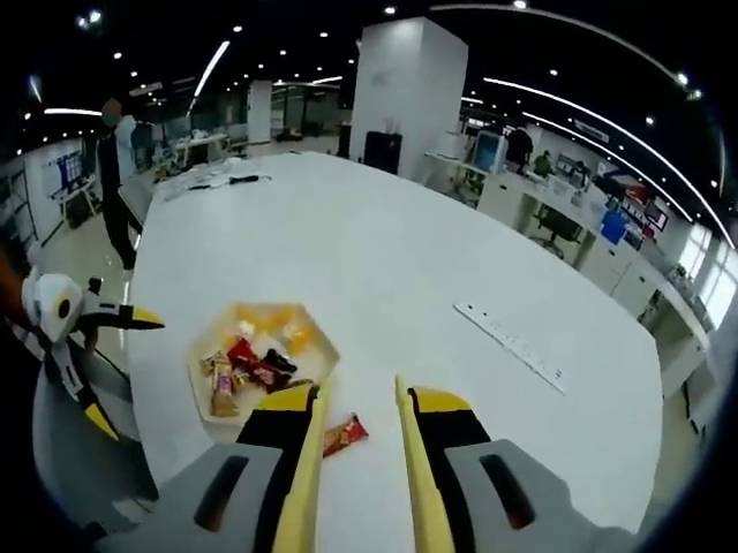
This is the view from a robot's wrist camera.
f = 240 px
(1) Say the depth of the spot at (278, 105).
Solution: approx. 4.54 m
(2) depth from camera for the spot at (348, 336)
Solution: approx. 0.37 m
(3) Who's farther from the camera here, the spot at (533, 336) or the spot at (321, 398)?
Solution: the spot at (533, 336)
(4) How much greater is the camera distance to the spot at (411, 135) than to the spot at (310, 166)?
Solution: approx. 1.15 m
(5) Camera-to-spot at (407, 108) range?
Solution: approx. 2.22 m
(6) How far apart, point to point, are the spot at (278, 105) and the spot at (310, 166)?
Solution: approx. 5.26 m
